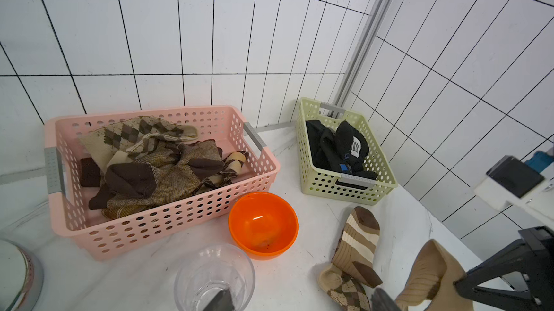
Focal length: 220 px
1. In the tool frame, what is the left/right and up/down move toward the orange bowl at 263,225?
53 mm to the left / 159 mm down
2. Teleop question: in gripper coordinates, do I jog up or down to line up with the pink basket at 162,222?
down
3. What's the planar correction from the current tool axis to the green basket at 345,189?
115 mm to the right / 154 mm down
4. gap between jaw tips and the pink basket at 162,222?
approx 280 mm
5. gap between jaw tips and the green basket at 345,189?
approx 403 mm
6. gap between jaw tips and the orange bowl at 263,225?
approx 293 mm
